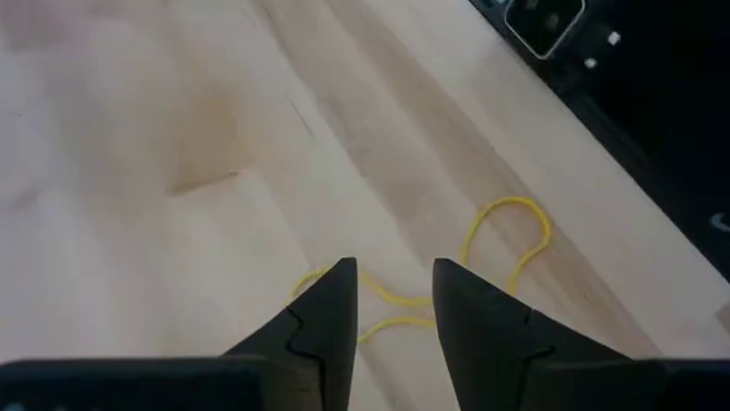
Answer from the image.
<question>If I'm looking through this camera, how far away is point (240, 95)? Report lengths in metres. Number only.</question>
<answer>0.217</answer>
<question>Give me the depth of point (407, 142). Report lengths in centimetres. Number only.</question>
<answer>21.9</answer>
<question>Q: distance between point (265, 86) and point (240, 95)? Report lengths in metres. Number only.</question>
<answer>0.015</answer>
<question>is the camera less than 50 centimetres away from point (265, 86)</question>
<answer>Yes.</answer>
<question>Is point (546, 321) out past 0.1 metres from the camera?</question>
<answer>No.</answer>
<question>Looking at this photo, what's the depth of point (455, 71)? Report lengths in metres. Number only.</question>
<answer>0.247</answer>
